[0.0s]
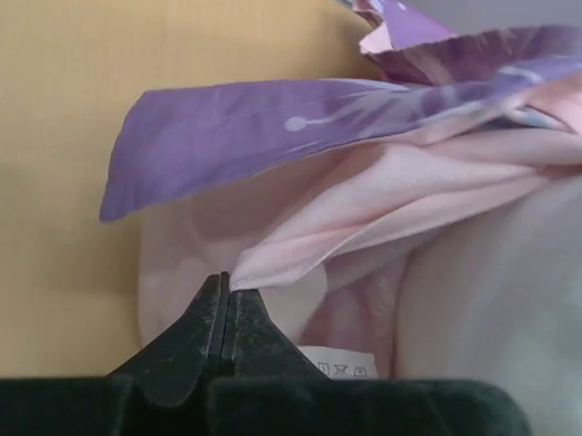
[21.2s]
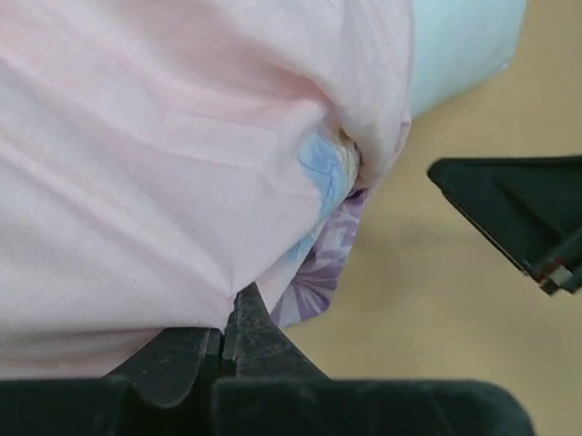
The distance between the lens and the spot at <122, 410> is 38 millimetres.
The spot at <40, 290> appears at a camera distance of 93 millimetres.
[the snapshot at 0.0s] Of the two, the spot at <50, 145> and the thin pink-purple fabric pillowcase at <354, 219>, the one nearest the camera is the thin pink-purple fabric pillowcase at <354, 219>.
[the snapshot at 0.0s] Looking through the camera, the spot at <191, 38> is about 442 millimetres away.
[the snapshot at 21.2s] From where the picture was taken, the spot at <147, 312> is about 99 millimetres away.
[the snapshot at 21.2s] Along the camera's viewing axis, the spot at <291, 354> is 88 millimetres out.
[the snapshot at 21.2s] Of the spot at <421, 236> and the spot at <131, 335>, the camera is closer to the spot at <131, 335>.
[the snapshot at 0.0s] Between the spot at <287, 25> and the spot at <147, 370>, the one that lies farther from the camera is the spot at <287, 25>.
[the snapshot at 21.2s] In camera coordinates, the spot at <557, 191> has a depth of 264 millimetres.
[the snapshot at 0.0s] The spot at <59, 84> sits 349 millimetres from the camera.
